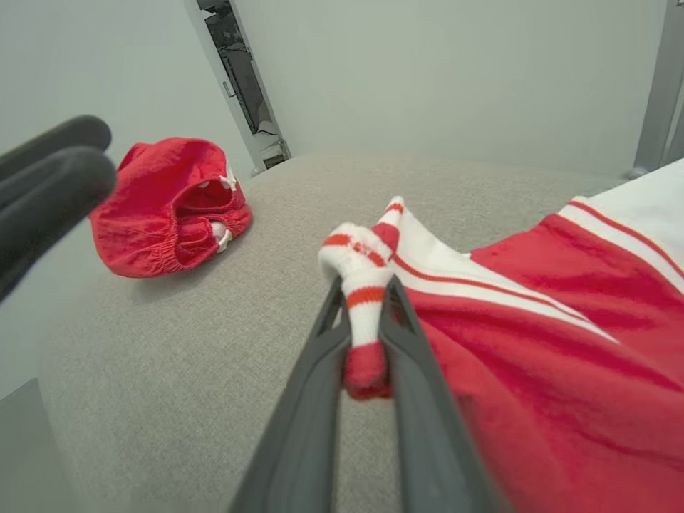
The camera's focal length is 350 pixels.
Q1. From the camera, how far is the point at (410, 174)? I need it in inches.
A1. 17.0 inches from the camera.

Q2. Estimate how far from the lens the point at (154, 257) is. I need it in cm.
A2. Around 34.0 centimeters.

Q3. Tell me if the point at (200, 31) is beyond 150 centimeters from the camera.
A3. no

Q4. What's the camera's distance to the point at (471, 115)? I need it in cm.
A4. 69.1 centimeters from the camera.

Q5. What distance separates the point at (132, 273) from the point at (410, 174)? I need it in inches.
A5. It comes to 12.7 inches.

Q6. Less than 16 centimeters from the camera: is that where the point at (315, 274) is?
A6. no

